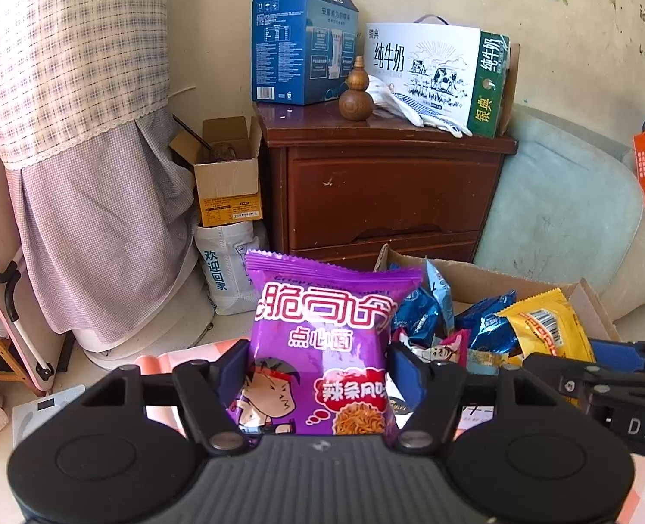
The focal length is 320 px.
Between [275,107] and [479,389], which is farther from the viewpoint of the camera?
[275,107]

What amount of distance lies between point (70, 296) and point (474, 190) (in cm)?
78.9

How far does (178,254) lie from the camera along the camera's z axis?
1.938 feet

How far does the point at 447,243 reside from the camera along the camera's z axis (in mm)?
650

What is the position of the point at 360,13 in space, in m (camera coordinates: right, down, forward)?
(0.099, -0.646, 0.648)

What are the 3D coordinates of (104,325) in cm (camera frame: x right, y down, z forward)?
(-39.9, 11.4, 48.1)

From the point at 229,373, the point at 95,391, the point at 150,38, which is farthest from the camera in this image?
the point at 150,38

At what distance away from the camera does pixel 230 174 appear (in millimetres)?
568

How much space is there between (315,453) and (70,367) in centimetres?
86.1

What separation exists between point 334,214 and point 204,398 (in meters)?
0.482

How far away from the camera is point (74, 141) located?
350 mm

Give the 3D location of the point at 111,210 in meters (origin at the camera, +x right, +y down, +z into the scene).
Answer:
(-0.349, -0.087, 0.445)

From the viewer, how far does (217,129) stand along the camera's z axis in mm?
761

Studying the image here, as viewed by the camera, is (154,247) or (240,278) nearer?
(154,247)

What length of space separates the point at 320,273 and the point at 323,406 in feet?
0.194

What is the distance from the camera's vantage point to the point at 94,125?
36.2 cm

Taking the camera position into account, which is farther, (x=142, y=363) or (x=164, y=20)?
(x=164, y=20)

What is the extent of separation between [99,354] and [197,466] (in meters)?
0.752

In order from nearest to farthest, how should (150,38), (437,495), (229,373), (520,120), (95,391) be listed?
(437,495), (95,391), (229,373), (150,38), (520,120)

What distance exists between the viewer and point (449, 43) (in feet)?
1.471

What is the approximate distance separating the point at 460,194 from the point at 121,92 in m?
0.629

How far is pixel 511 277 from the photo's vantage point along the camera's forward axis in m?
0.360

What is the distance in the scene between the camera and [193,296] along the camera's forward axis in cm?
70.8
